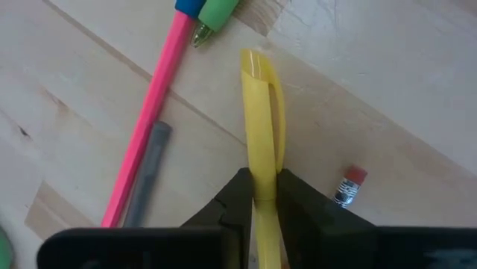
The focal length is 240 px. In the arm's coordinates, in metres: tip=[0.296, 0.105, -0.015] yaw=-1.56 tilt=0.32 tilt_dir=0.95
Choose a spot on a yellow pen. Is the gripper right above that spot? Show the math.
Yellow pen: pixel (261, 142)
Where the gripper would land: (263, 177)
Offset right in the picture ≈ 0.000 m
Offset up in the picture ≈ 0.017 m
Picture right, in the arm's axes = (cos(yaw), sin(yaw)) = (cos(-1.56), sin(-1.56)) = (0.011, -1.000)
Picture up, in the arm's axes = (-sin(yaw), cos(yaw)) = (1.000, 0.011)
Move = offset right · picture right + offset up · picture up = 0.000 · (0.011, -1.000) + 0.017 · (1.000, 0.011) = (0.017, 0.000) m
Target = tip + move = (0.296, 0.105) + (0.017, 0.000) = (0.313, 0.105) m
Distance to move = √(0.017² + 0.000²) = 0.017 m
Lined up (within 0.02 m)? 0.017 < 0.02, so yes
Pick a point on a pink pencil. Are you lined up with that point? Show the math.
Pink pencil: pixel (150, 120)
Where the gripper would land: (263, 177)
Offset right in the picture ≈ -0.056 m
Offset up in the picture ≈ 0.024 m
Picture right, in the arm's axes = (cos(yaw), sin(yaw)) = (cos(-1.56), sin(-1.56)) = (0.011, -1.000)
Picture up, in the arm's axes = (-sin(yaw), cos(yaw)) = (1.000, 0.011)
Move = offset right · picture right + offset up · picture up = -0.056 · (0.011, -1.000) + 0.024 · (1.000, 0.011) = (0.023, 0.056) m
Target = tip + move = (0.296, 0.105) + (0.023, 0.056) = (0.319, 0.161) m
Distance to move = √(0.023² + 0.056²) = 0.061 m
Lined up (within 0.02 m)? 0.061 ≥ 0.02, so no
